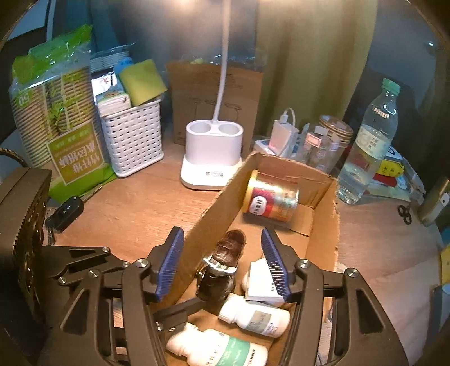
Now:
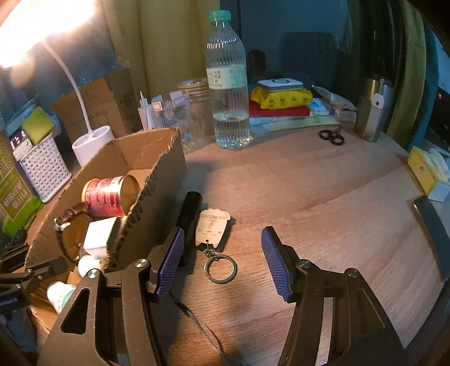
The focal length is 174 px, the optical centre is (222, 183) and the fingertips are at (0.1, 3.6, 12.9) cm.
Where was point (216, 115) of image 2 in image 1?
[347, 166]
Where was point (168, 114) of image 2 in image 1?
[321, 154]
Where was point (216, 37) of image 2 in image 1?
[384, 107]
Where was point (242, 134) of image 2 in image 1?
[358, 194]
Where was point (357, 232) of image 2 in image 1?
[401, 300]
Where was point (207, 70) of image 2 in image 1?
[365, 131]
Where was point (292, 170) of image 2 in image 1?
[381, 239]
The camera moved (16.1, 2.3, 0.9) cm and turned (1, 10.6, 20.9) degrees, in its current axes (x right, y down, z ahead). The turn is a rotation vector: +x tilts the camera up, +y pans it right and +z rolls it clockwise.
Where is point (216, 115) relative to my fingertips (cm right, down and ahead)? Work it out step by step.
Match in image 1: (347, 166)
Lens distortion: too large to triangulate
Estimated depth ≈ 26.6 cm
Right of the camera ≈ -1.0 cm
Down from the camera ≈ -11.0 cm
From the fingertips = (right, down, depth) − fingertips = (-1.0, -11.0, 26.6) − (0.1, 3.6, 12.9) = (-1.1, -14.6, 13.7) cm
Would the fingertips close on that exact spot? no
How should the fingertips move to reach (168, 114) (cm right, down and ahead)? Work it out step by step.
Match in image 1: (321, 154)
Lens distortion: too large to triangulate
Estimated depth ≈ 24.0 cm
Right of the camera ≈ -8.2 cm
Down from the camera ≈ -10.5 cm
From the fingertips = (right, down, depth) − fingertips = (-8.2, -10.5, 24.0) − (0.1, 3.6, 12.9) = (-8.3, -14.1, 11.1) cm
Would the fingertips close on that exact spot? no
